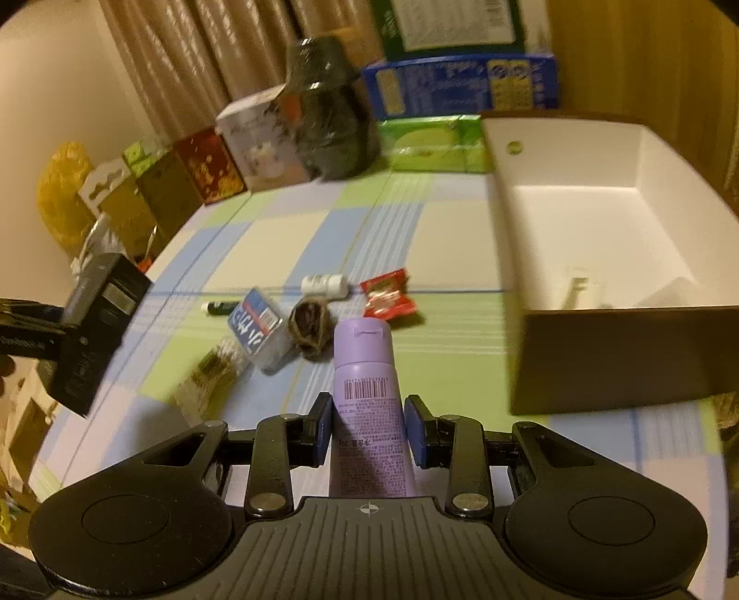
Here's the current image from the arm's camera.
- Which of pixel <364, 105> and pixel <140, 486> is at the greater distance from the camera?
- pixel <364, 105>
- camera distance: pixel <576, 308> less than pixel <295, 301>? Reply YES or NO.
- YES
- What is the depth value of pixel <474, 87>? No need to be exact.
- 38 cm
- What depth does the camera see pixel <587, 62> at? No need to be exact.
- 41 cm
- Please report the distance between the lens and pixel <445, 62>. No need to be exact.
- 37 cm
